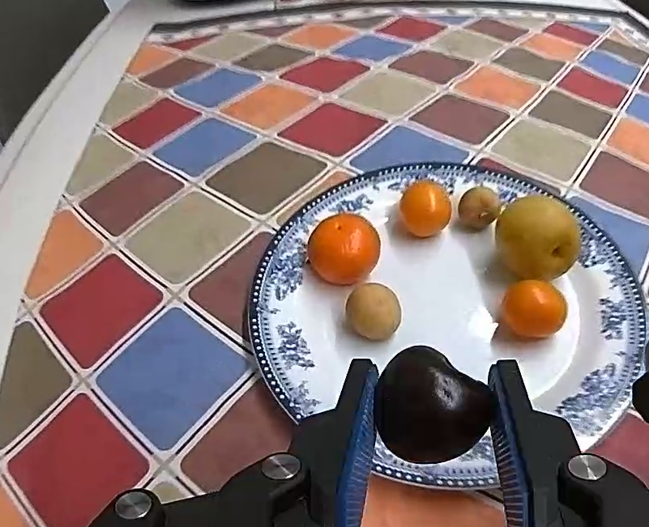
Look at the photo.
Checking: how far is the surface at (499, 265) from the surface at (258, 84)? Measure in centimeters.
That's roughly 30.5 centimetres.
Farther one, the surface at (258, 84) or the surface at (499, 265)?
It's the surface at (258, 84).
Estimate the camera's range to the surface at (300, 415). Measure in centimeters.
Around 21.8 centimetres.
